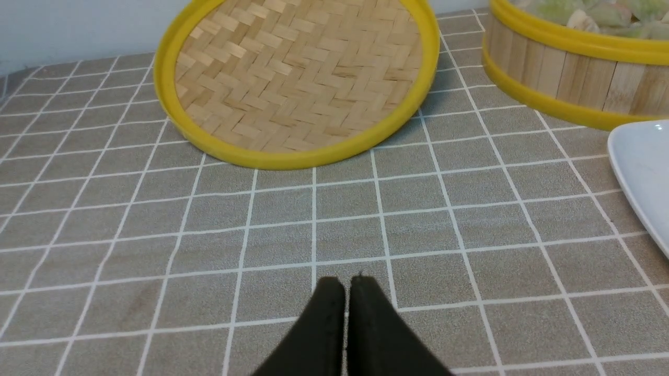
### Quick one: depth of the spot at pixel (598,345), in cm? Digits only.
24.4

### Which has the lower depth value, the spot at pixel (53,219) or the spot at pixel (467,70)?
spot at pixel (53,219)

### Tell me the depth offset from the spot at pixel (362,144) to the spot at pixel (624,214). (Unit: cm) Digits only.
-7.2

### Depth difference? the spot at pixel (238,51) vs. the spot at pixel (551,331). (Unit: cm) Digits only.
22.0

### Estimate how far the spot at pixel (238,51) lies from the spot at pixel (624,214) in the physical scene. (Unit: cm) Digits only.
36.4

